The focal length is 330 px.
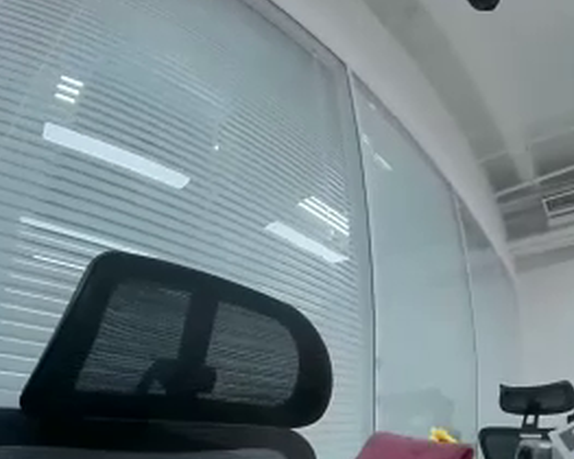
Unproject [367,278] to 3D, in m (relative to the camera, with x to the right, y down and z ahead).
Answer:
(0.239, 0.138, 0.973)

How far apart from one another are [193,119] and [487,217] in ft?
9.691

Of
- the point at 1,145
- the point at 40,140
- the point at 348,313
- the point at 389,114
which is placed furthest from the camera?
the point at 389,114

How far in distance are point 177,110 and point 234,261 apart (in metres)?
0.344

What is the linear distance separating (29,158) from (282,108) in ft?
2.341

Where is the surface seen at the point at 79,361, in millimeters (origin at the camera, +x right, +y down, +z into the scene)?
(-169, 101, 218)

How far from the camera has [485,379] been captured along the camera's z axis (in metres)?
1.663

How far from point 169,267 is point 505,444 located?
1581 millimetres

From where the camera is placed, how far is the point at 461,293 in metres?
1.638

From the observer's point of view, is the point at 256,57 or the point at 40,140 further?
the point at 256,57

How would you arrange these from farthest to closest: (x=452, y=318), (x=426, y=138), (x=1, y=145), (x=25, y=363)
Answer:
(x=426, y=138) → (x=452, y=318) → (x=1, y=145) → (x=25, y=363)

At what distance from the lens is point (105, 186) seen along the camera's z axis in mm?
499

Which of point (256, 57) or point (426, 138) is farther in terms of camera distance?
point (426, 138)

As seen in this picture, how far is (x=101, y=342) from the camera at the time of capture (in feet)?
0.776

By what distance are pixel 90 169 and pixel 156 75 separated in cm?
30.3

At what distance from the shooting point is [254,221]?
0.717 m

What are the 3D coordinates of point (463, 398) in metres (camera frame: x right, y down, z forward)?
(0.855, 0.723, 1.341)

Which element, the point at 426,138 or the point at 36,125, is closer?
the point at 36,125

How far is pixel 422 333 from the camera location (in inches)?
44.46

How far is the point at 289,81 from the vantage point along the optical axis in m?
1.085

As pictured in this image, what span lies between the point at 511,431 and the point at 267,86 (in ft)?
5.175

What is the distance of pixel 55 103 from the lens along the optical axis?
0.487 metres

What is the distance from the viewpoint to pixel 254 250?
68.6 cm
